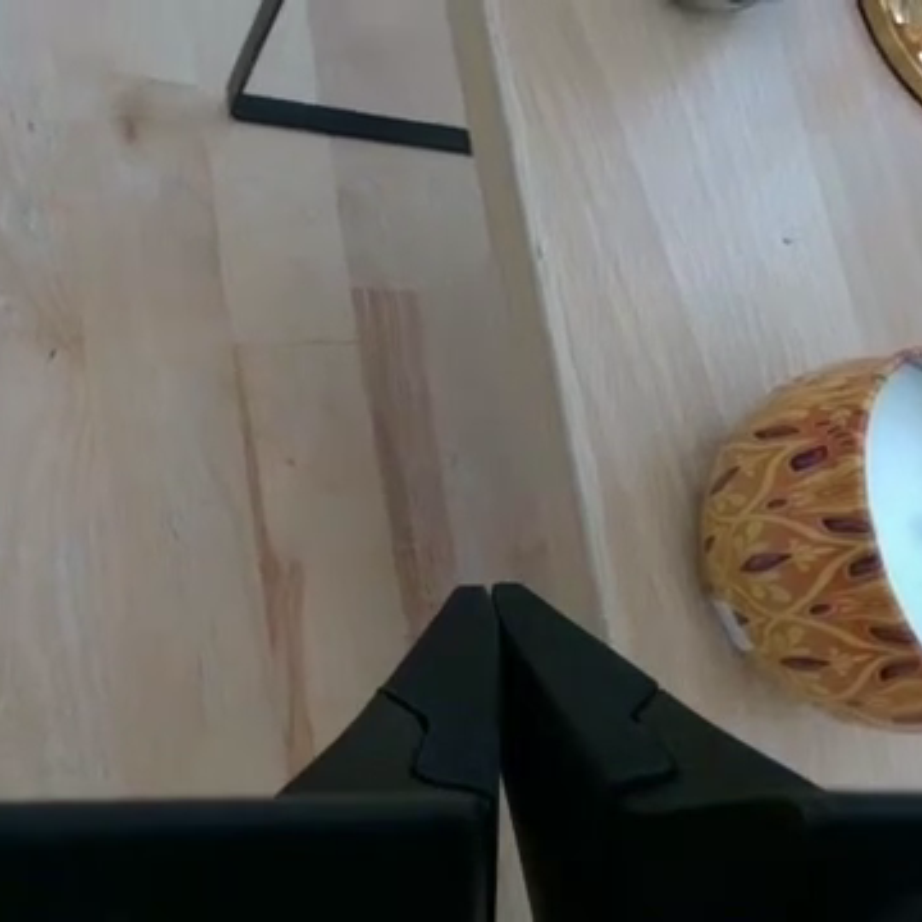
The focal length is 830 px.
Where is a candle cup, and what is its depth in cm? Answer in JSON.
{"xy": [895, 574], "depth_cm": 11.7}
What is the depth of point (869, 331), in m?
0.184
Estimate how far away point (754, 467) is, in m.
0.130
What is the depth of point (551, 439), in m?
0.141
